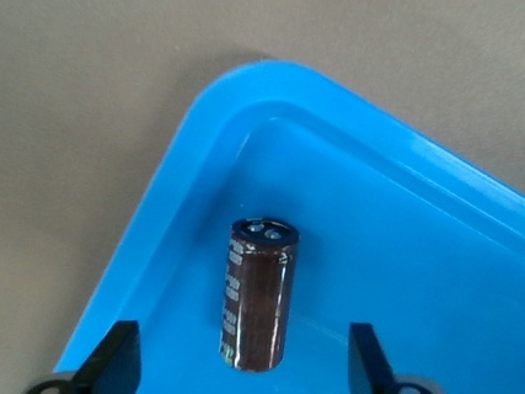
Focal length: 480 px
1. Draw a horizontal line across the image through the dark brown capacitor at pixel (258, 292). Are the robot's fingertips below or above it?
below
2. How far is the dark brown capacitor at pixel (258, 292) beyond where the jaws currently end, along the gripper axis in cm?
3.2
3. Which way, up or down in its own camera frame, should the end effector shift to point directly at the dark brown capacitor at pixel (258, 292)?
up
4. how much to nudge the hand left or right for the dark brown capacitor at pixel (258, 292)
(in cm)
0.4 to the right
